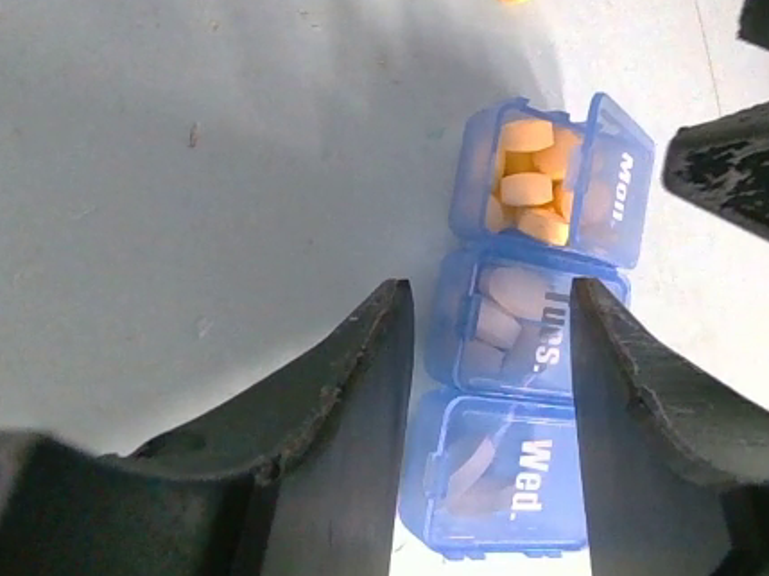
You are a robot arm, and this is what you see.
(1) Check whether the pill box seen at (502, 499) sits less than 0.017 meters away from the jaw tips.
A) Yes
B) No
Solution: B
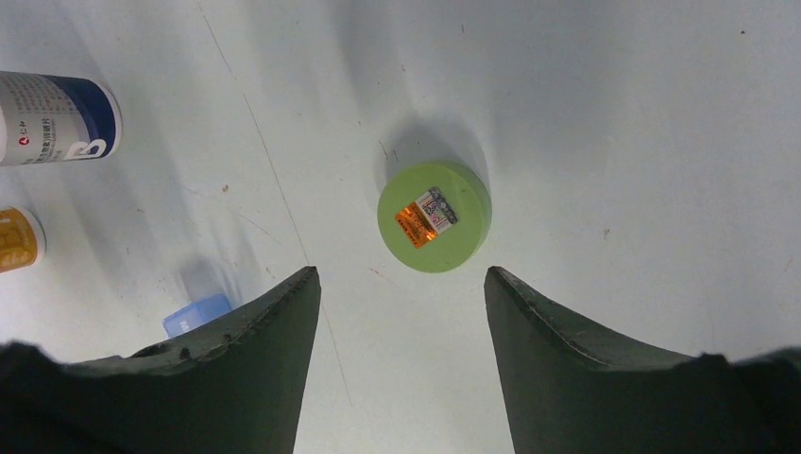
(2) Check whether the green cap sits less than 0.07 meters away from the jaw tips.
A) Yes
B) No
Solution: A
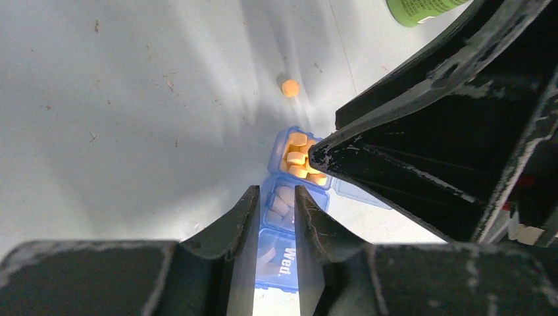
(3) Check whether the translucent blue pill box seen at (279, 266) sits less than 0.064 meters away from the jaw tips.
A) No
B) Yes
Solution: B
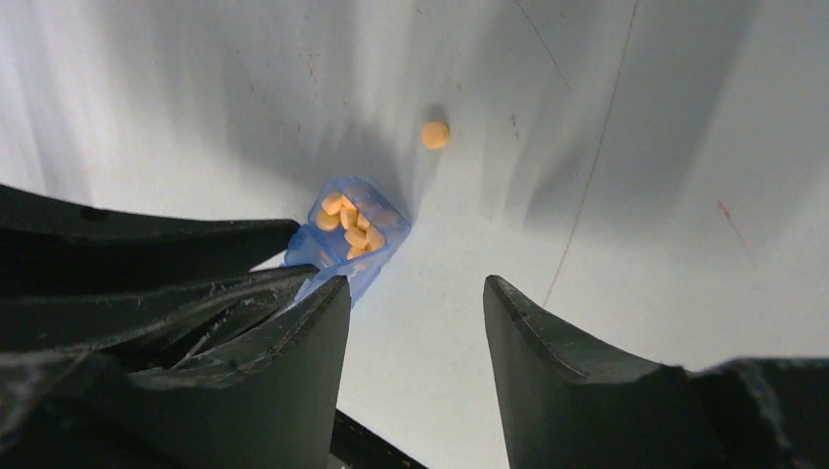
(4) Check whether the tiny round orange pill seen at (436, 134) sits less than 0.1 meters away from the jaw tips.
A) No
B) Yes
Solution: B
